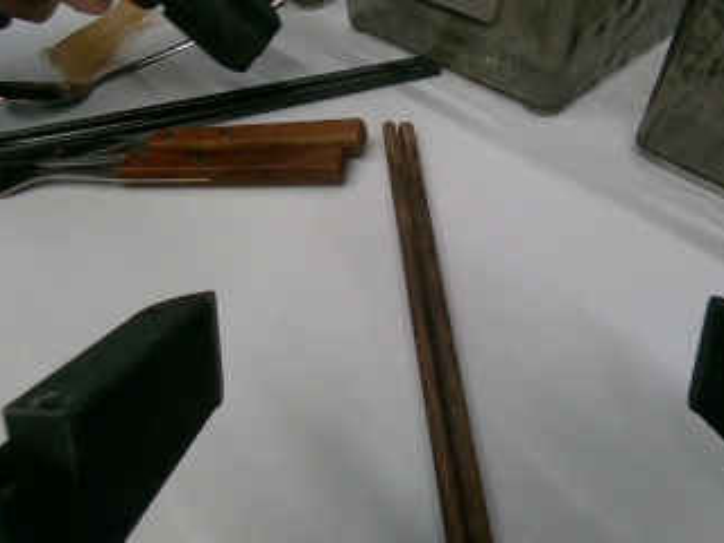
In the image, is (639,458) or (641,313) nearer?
(639,458)

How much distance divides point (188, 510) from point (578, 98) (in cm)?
22.8

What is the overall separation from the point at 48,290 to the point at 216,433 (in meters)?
0.094

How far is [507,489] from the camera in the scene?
0.125 m

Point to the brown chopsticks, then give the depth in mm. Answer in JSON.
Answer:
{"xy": [431, 315], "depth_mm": 159}

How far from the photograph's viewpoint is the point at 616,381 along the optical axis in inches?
5.44

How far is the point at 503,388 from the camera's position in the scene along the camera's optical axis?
0.142m

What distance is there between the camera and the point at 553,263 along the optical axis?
0.168 m

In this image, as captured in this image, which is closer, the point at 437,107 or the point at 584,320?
the point at 584,320

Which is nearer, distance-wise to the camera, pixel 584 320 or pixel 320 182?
pixel 584 320

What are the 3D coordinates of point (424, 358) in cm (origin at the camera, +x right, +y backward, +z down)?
(1.9, -14.9, 2.7)

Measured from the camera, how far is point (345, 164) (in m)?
0.206

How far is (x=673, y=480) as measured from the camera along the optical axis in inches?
4.71

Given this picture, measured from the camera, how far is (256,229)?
0.648 feet

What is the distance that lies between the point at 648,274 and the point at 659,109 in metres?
0.070

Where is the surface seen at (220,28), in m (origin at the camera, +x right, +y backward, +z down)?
(-0.063, -0.226, -0.109)

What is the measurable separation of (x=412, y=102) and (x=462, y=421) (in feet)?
0.536

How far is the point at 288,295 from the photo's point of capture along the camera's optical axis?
0.573ft
